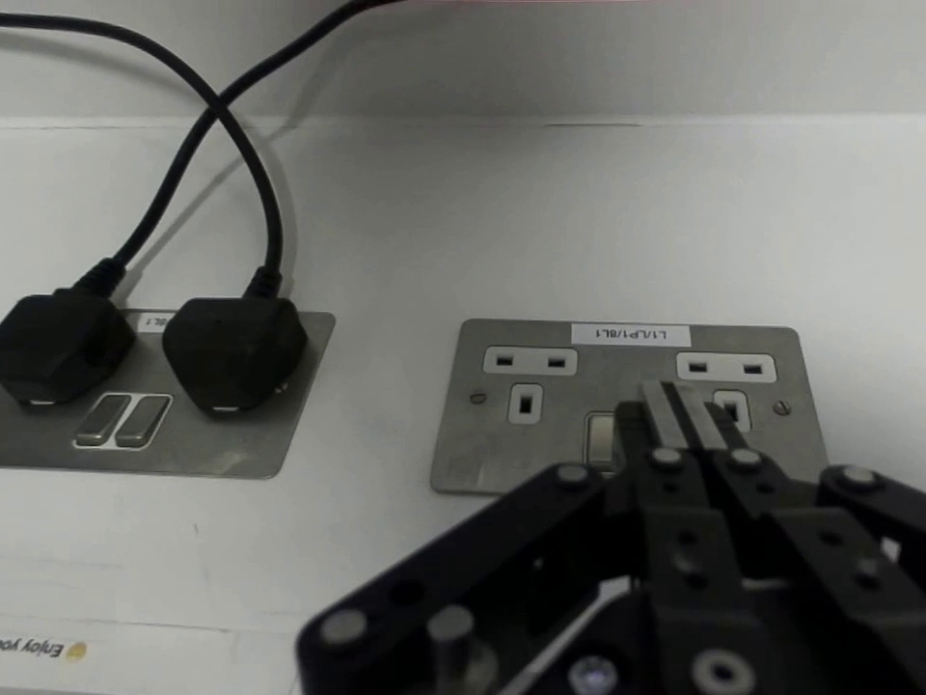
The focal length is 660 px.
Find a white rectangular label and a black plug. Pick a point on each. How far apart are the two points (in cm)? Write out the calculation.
White rectangular label: pixel (592, 334), depth ≈ 28.9 cm
Black plug: pixel (61, 341), depth ≈ 27.3 cm
Gap across the image ≈ 22.1 cm
Depth gap = 28.9 − 27.3 = 1.6 cm
Total distance = √(gap across the image² + depth gap²) = √(22.1² + 1.6²) = 22.2 cm
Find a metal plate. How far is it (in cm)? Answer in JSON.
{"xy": [10, 435], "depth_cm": 27.1}
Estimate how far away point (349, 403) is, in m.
0.27
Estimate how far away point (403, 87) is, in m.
0.39
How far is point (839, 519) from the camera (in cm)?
10.1
